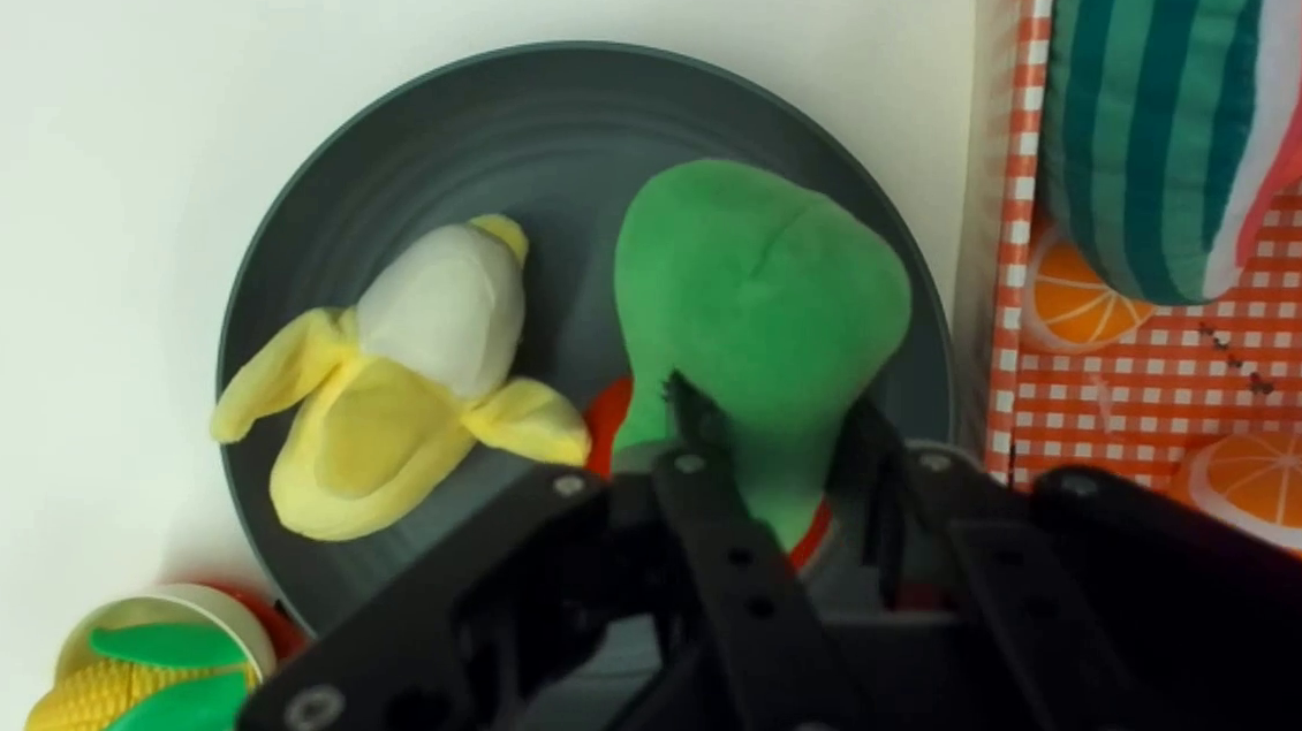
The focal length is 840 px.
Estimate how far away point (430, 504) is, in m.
0.332
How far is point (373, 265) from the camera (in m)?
0.312
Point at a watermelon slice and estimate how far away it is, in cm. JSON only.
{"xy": [1147, 108], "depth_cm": 19.2}
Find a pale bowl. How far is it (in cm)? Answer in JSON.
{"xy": [167, 601], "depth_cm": 31.1}
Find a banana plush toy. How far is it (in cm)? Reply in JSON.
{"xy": [400, 386], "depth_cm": 25.6}
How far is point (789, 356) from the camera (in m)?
0.145
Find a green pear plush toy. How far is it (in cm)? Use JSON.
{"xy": [762, 283], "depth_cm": 14.6}
